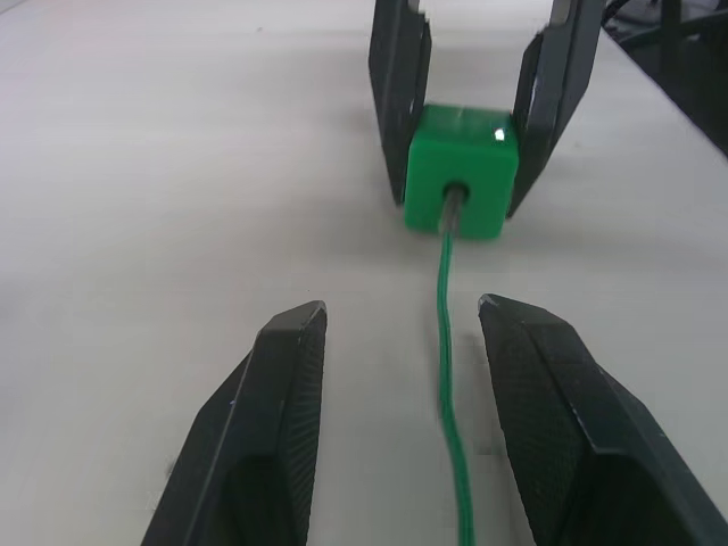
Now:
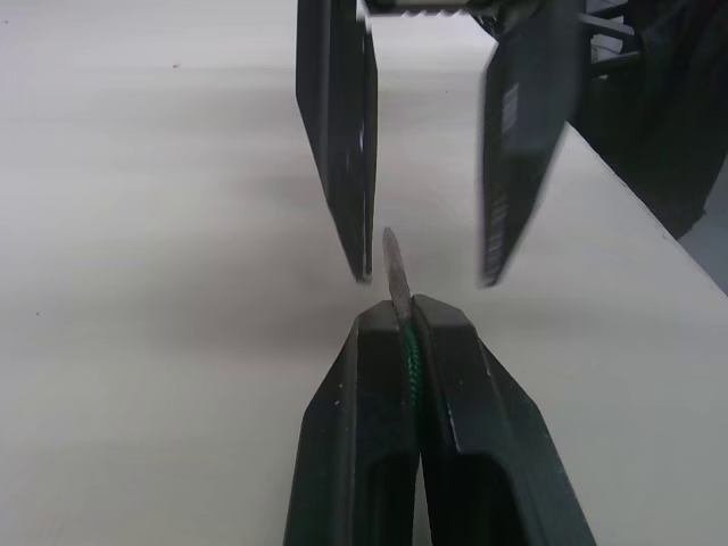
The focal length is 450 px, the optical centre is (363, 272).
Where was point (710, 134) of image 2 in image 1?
out of view
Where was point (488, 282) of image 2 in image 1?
moved
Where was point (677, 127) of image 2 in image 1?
out of view
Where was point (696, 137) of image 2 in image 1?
out of view
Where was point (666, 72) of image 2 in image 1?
out of view
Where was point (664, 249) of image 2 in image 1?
out of view
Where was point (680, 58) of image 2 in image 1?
out of view
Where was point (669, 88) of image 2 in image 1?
out of view
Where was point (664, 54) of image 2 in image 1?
out of view
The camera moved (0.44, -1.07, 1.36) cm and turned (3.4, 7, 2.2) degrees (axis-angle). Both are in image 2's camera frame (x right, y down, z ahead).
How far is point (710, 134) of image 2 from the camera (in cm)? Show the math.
Same point in image 1: out of view, so can't triangulate
Estimated depth ≈ 81.0 cm
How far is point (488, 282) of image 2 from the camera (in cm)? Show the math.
Same point in image 1: it moved, so can't triangulate
Estimated depth ≈ 10.2 cm
